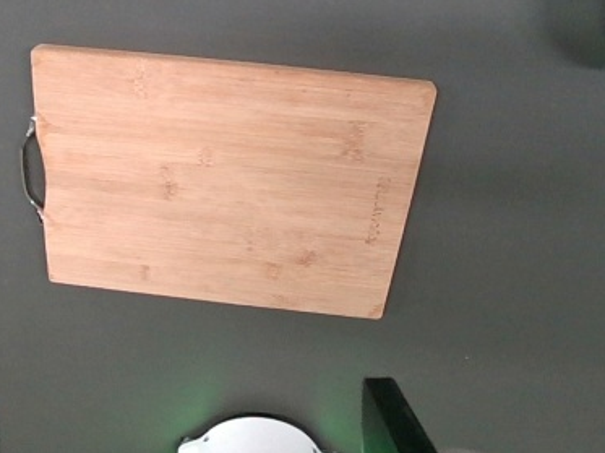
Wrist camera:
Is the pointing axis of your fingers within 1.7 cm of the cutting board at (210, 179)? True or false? False.
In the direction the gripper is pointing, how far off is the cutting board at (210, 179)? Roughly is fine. 39 cm.
